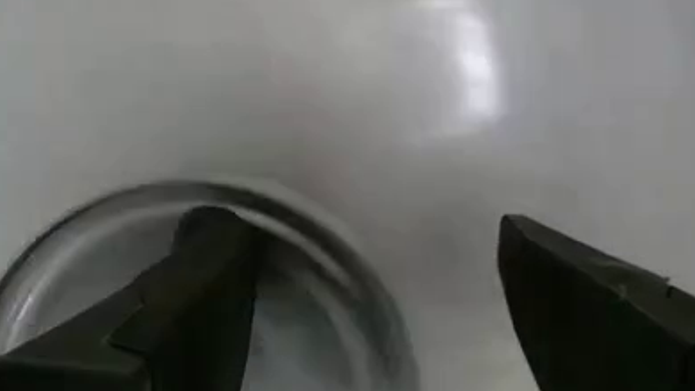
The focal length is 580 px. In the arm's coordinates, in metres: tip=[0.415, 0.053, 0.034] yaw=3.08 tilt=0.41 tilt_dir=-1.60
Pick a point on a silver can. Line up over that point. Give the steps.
Silver can: pixel (318, 363)
Where the gripper would land: (373, 220)
Offset right in the image ≈ -0.014 m
Offset up in the image ≈ -0.034 m
Image right, in the arm's axes = (cos(yaw), sin(yaw)) = (cos(3.08), sin(3.08)) = (-0.998, 0.062)
Image up, in the arm's axes = (-sin(yaw), cos(yaw)) = (-0.062, -0.998)
Move = offset right · image right + offset up · image up = -0.014 · (-0.998, 0.062) + (-0.034) · (-0.062, -0.998) = (0.016, 0.033) m
New position = tip + move = (0.415, 0.053) + (0.016, 0.033) = (0.431, 0.086) m
Distance to move = √(0.016² + 0.033²) = 0.037 m
Lined up already (within 0.02 m)? 0.037 ≥ 0.02, so no
